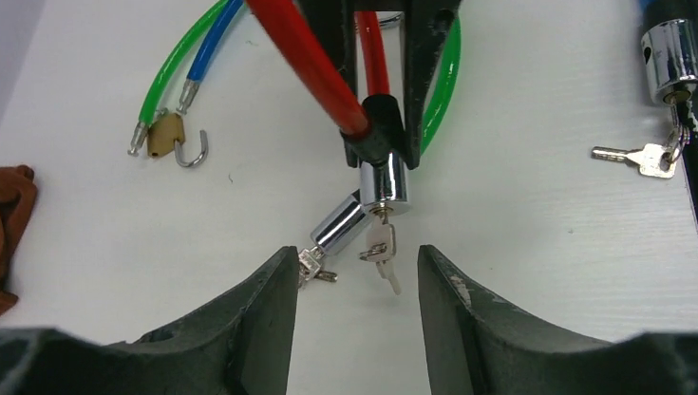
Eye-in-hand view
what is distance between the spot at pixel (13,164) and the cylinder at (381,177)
51.3 centimetres
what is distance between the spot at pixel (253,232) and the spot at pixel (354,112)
18.3 centimetres
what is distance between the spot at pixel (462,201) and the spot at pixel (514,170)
3.6 centimetres
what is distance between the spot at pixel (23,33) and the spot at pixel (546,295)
74.3 centimetres
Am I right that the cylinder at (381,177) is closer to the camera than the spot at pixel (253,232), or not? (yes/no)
yes
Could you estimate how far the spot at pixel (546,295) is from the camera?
21.8 centimetres
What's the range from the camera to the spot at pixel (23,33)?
59.9 centimetres
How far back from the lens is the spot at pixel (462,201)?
25.5 centimetres
